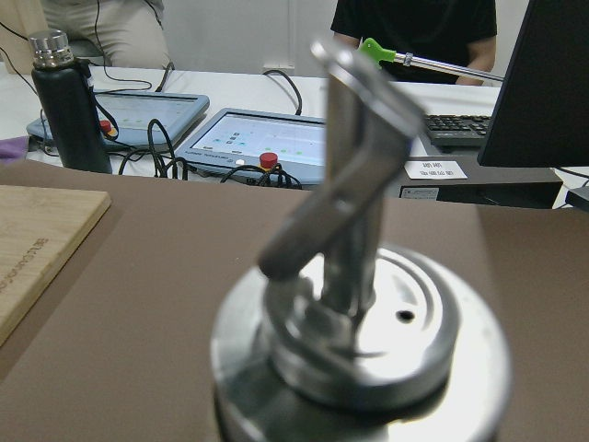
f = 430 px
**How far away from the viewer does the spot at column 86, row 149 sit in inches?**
25.7 in

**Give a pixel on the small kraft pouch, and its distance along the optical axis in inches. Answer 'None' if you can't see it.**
None

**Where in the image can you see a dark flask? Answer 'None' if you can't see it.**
column 65, row 102

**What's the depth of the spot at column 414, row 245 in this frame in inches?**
16.5 in

